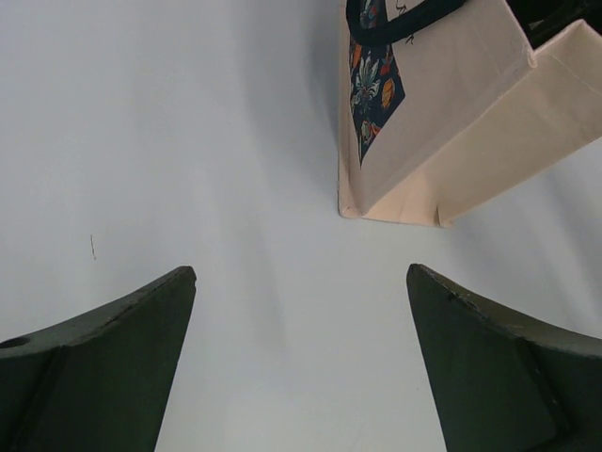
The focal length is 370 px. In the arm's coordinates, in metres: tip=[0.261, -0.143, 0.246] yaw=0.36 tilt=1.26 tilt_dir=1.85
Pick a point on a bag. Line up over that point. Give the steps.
Bag: at (467, 96)
Spot straight below the gripper: (246, 329)
Offset right in the picture ≈ 0.123 m
Offset up in the picture ≈ 0.136 m
Picture right, in the arm's axes = (cos(yaw), sin(yaw)) = (cos(0.36), sin(0.36)) = (0.936, 0.352)
Picture up, in the arm's axes = (-sin(yaw), cos(yaw)) = (-0.352, 0.936)
Move = offset right × picture right + offset up × picture up = 0.123 × (0.936, 0.352) + 0.136 × (-0.352, 0.936) = (0.067, 0.171) m
Target = tip + move = (0.261, -0.143) + (0.067, 0.171) = (0.328, 0.028) m
Length of the move = √(0.067² + 0.171²) = 0.184 m
Lined up to begin with (within 0.02 m)? 0.184 ≥ 0.02, so no
